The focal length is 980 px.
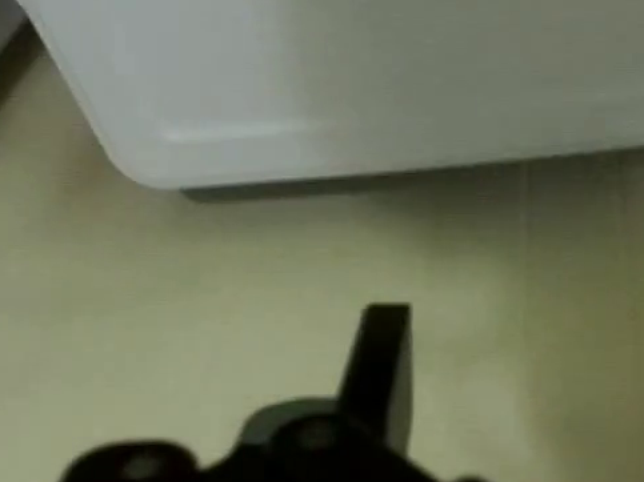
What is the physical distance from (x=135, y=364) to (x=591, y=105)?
41.7 centimetres

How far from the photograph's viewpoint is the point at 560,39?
0.68m

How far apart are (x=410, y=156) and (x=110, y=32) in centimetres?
23.8

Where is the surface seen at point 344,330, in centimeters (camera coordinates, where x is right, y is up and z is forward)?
(2.0, -7.2, 79.0)

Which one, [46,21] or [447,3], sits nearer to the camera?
[447,3]

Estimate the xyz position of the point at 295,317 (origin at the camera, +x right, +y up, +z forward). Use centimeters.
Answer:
(-2.0, -6.3, 81.6)

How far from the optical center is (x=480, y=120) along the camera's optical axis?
737 millimetres

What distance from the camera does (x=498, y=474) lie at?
64.9 centimetres

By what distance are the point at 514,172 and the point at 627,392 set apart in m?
0.28

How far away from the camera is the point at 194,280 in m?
0.89

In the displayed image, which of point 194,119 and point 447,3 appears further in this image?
point 194,119

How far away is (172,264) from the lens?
0.91 metres

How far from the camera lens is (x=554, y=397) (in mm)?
684

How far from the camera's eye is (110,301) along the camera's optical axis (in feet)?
2.93

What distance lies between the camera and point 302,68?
0.74 m

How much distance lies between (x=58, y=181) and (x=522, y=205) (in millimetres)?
490

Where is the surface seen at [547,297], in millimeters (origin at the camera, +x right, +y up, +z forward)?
(178, -45, 758)

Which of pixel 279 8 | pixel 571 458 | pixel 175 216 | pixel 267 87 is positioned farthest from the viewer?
pixel 175 216

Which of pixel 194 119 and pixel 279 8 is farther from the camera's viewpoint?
pixel 194 119

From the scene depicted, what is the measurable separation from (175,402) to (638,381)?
351 millimetres

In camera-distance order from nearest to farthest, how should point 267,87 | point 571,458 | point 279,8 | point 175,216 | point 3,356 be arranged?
point 571,458 < point 279,8 < point 267,87 < point 3,356 < point 175,216

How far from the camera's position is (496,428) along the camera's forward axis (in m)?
0.68

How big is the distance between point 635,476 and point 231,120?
404 millimetres
